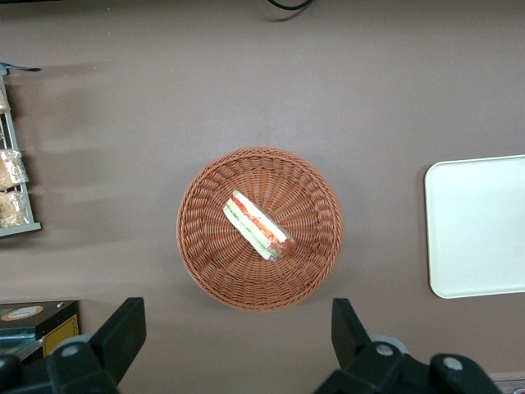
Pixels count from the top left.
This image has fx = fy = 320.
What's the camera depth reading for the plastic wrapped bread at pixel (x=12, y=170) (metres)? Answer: 0.572 metres
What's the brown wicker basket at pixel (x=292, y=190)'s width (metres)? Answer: 0.291 metres
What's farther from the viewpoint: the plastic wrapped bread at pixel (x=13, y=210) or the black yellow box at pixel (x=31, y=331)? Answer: the plastic wrapped bread
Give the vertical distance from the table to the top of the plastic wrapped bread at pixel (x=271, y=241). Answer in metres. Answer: 0.133 metres
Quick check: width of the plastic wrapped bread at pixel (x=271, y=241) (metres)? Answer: 0.052 metres
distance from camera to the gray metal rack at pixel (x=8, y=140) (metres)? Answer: 0.588 metres
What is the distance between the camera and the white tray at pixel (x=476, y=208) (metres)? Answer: 0.611 metres
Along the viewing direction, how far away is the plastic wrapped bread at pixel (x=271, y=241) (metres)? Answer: 0.491 metres
